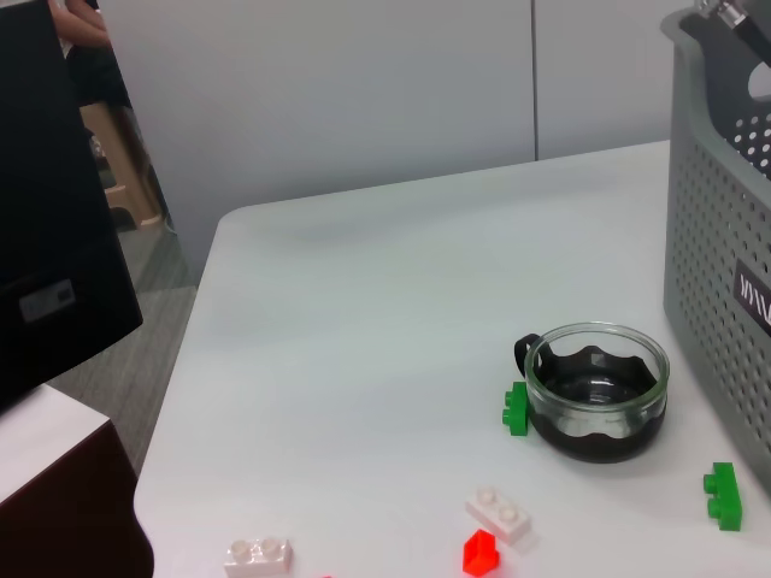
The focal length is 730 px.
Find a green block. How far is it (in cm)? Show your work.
Location: (724, 506)
Edges: (717, 462), (728, 530)
Size in pixels = sqrt((728 - 717)^2 + (530 - 462)^2) = 69 px
Physical size: about 3.4 cm
Depth = focal length * physical size / size in pixels = 730 * 3.4 / 69 = 36.0 cm
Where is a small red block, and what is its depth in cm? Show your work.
Location: (480, 554)
Edges: (464, 553), (498, 553)
Size in pixels = 498 - 464 = 34 px
Physical size: about 1.7 cm
Depth = focal length * physical size / size in pixels = 730 * 1.7 / 34 = 36.5 cm
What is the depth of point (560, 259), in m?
0.57
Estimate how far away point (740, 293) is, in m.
0.35
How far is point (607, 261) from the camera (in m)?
0.56
